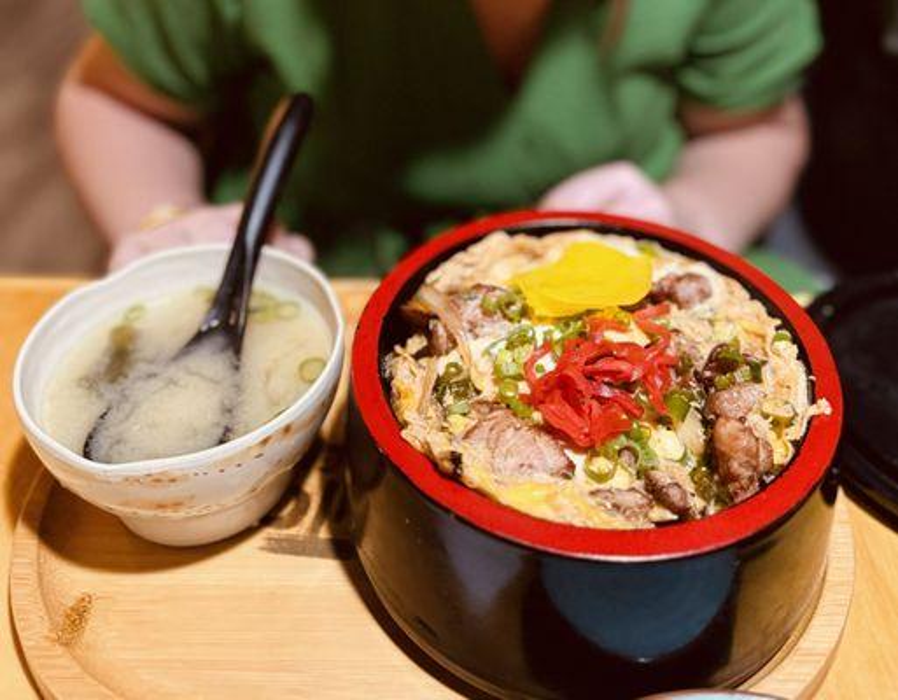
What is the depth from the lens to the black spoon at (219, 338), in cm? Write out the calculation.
Opposite edges: (309, 94), (95, 460)
True span parallel to the image plane ≈ 18.2 cm
Span in the image = √((309 - 95)² + (460 - 94)²) = 424 px
Focal length ≈ 830 px
Depth = focal length · true span / span in the image = 830 · 18.2 / 424 = 35.6 cm
